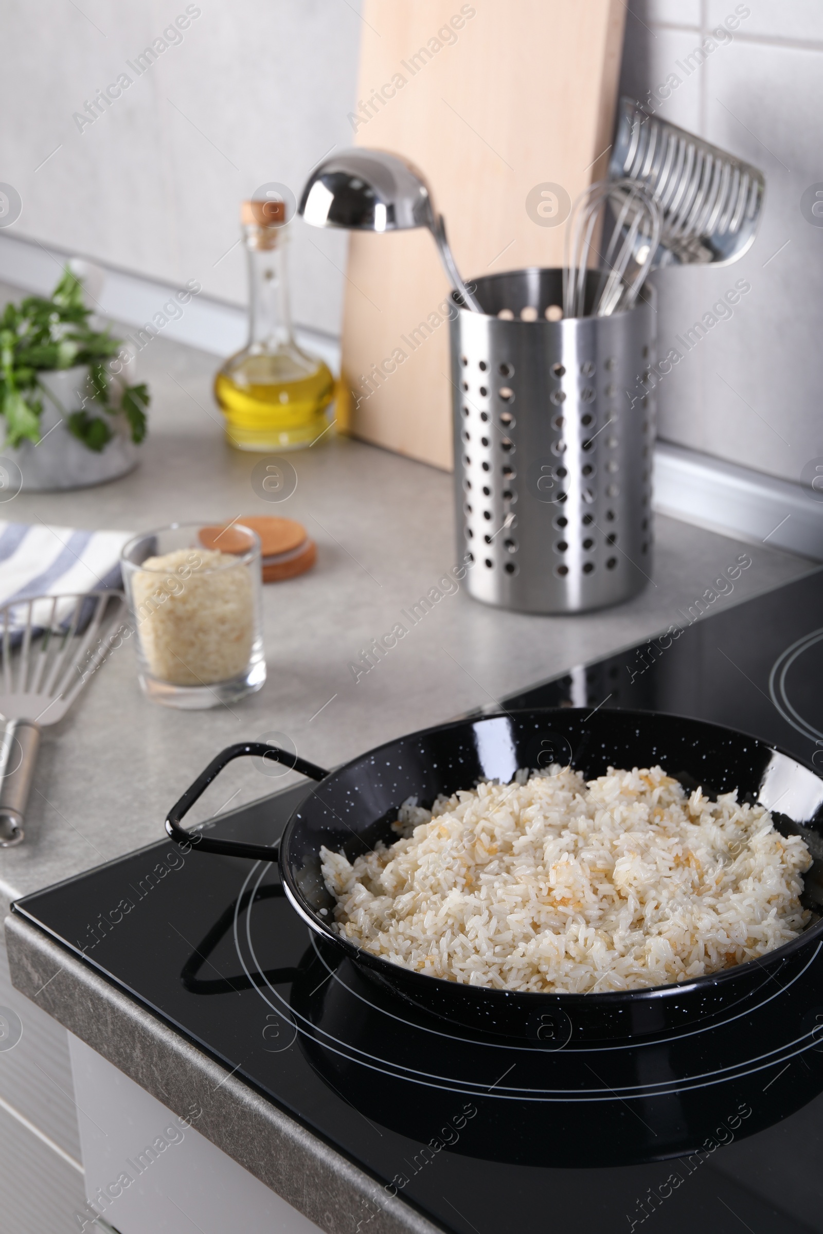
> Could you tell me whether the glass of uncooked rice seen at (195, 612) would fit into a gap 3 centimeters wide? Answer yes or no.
No
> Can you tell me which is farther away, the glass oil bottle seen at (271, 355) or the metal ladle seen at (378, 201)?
The glass oil bottle
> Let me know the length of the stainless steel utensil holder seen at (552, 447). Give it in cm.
19.5 centimeters
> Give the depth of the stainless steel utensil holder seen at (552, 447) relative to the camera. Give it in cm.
113.6 centimeters
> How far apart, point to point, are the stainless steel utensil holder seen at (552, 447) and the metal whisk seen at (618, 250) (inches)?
7.1 inches
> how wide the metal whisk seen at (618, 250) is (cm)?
5.2 centimeters
